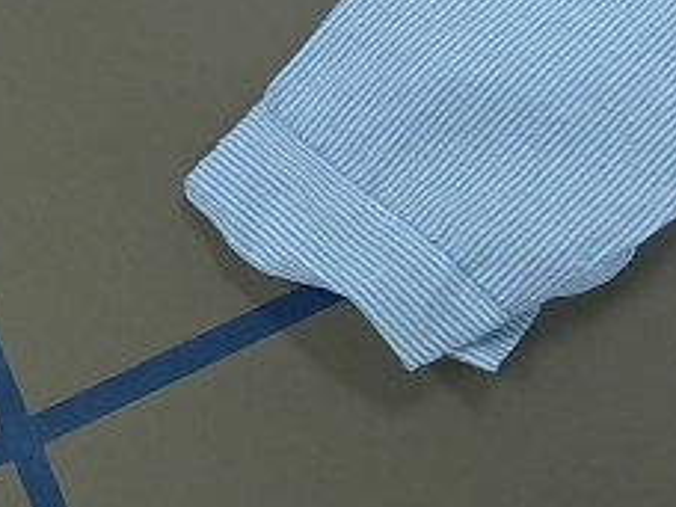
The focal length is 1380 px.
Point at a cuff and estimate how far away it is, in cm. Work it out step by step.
Location: (277, 200)
Edge pixels: (214, 150), (487, 369)
Apparent size = √((487 − 214)² + (369 − 150)²) = 350 px
Physical size ≈ 11.1 cm
Depth = focal length × physical size / apparent size = 1380 × 11.1 / 350 = 43.8 cm
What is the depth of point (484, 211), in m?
0.438
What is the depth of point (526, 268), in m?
0.429
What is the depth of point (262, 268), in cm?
43.9
